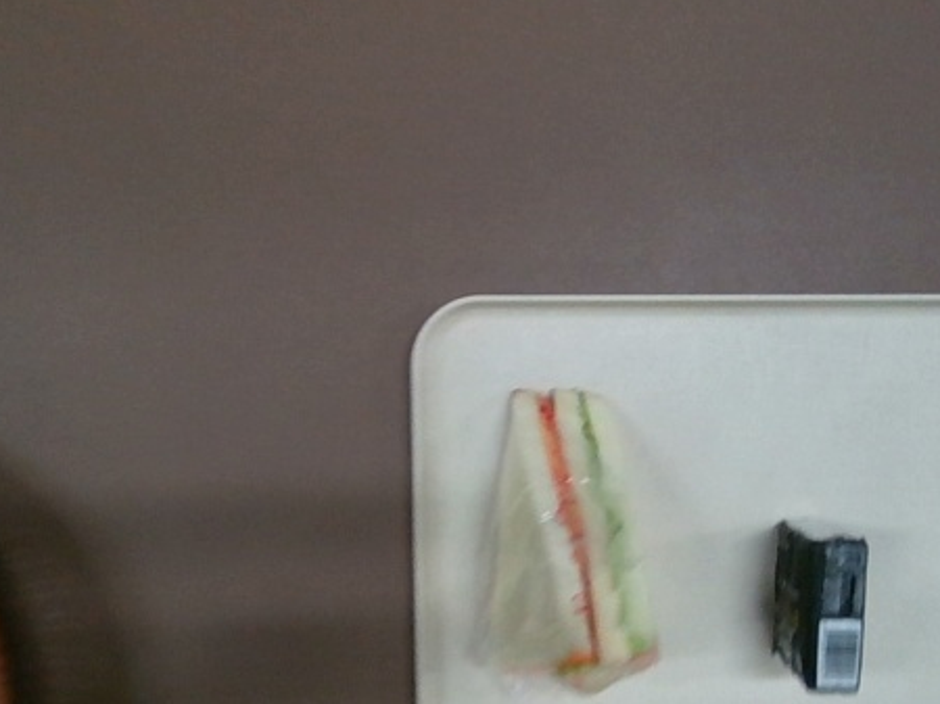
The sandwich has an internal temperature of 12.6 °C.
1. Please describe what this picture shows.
A wrapped triangular sandwich and a small dark package rest on a pale tray with a rounded corner, set against a plain brownish-grey surface.
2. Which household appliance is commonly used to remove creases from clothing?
An iron
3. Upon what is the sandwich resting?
On the pale tray
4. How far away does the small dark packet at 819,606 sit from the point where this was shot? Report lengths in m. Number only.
0.367
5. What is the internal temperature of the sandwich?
12.6 °C
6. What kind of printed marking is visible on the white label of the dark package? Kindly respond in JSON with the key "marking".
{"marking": "barcode"}
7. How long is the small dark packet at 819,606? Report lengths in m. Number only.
0.071
